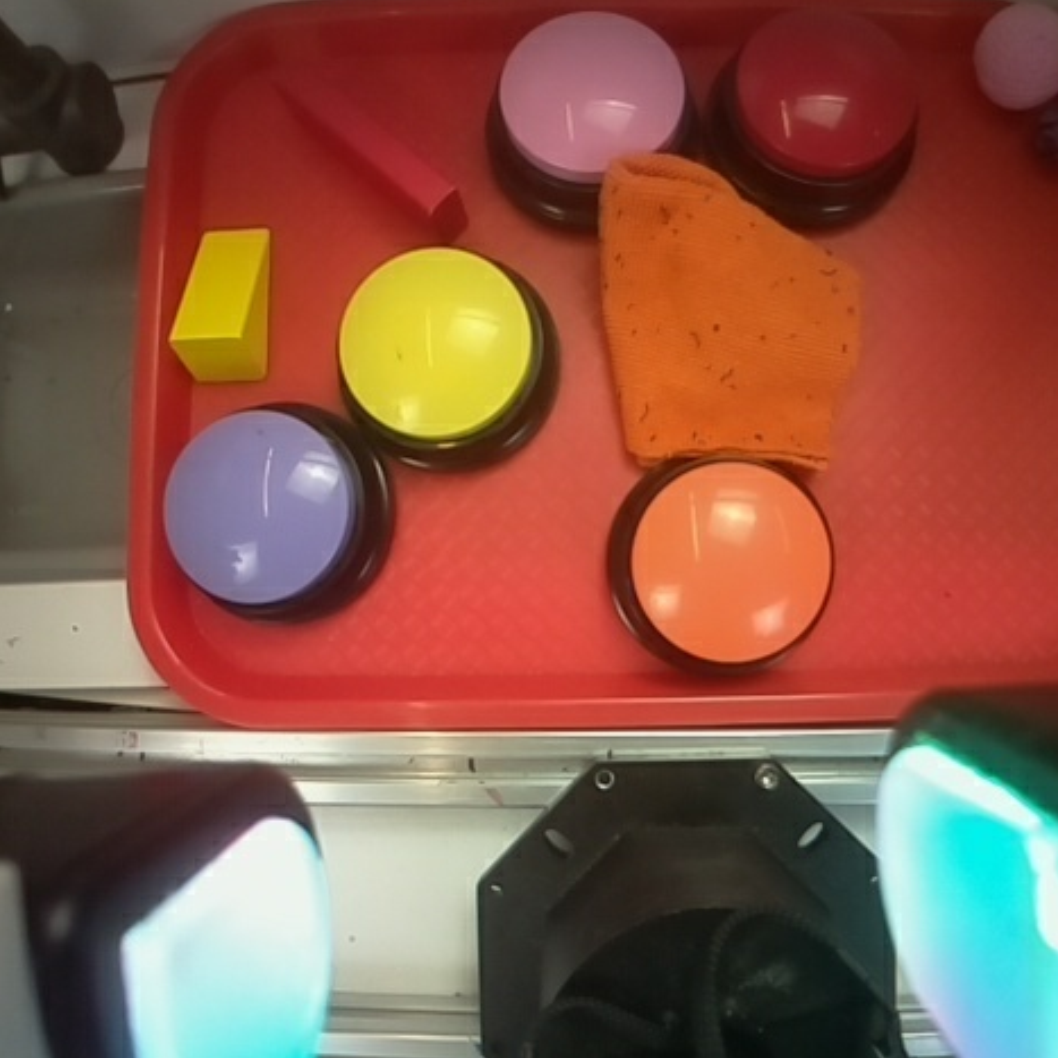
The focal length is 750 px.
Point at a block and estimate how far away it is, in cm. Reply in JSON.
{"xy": [223, 318], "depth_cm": 28.9}
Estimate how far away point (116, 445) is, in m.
0.33
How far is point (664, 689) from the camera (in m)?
0.28
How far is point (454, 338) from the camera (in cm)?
27.1
